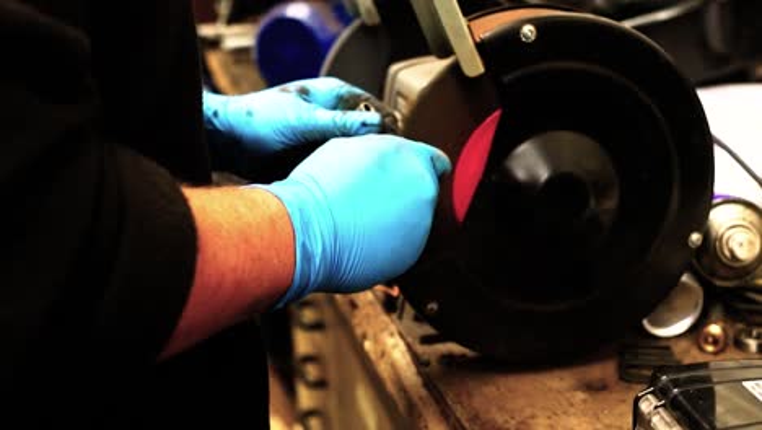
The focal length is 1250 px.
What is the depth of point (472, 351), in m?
0.77
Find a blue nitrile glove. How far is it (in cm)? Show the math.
Location: (360, 210)
Endpoints: (277, 305), (424, 144)
Apparent size = √((424 − 277)² + (305 − 144)²) = 218 px
True size ≈ 12.0 cm
Depth = focal length × true size / apparent size = 1250 × 12.0 / 218 = 68.8 cm
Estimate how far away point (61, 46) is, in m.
0.56
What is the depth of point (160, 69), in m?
0.66
